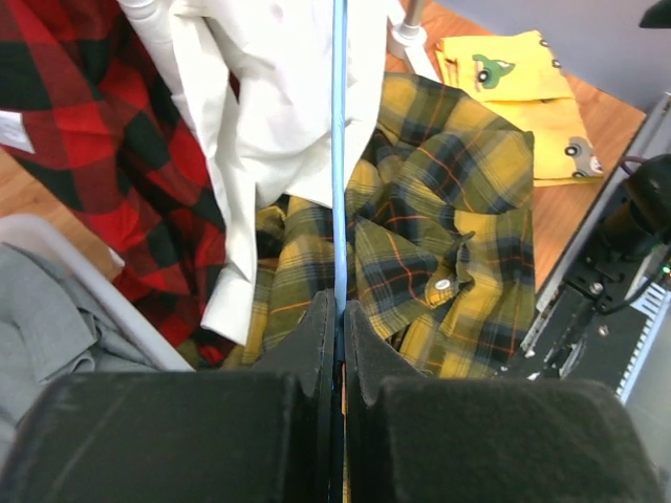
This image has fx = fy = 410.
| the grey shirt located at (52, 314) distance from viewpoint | 13.6 inches. |
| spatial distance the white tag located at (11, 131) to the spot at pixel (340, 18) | 8.5 inches. |
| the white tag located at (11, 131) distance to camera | 9.3 inches. |
